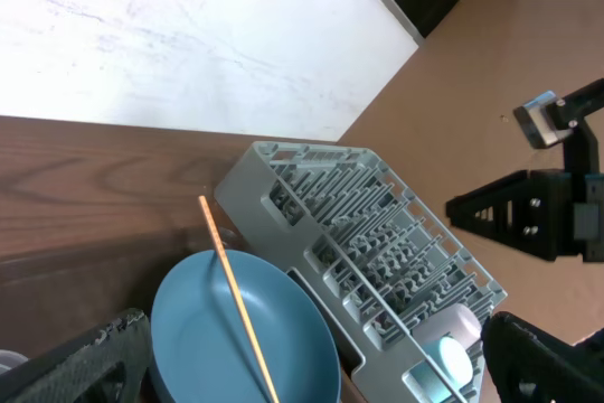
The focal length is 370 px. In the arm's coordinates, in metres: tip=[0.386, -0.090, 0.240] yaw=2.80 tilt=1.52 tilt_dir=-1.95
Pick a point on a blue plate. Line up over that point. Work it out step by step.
Blue plate: pixel (206, 371)
Going straight down, the gripper lands: below the image
Gap right in the image: about 0.054 m
Gap up in the image: about 0.146 m
Image right, in the arm's axes = (cos(yaw), sin(yaw)) = (cos(2.80), sin(2.80)) = (-0.942, 0.335)
Image up, in the arm's axes = (-sin(yaw), cos(yaw)) = (-0.335, -0.942)
Move = gap right * image right + gap up * image up = 0.054 * (-0.942, 0.335) + 0.146 * (-0.335, -0.942) = (-0.100, -0.119) m
Target = tip + move = (0.386, -0.090) + (-0.100, -0.119) = (0.286, -0.209) m
Length of the move = sqrt((-0.100)^2 + (-0.119)^2) = 0.155 m
Lined up already (within 0.02 m)? 0.155 >= 0.02, so no
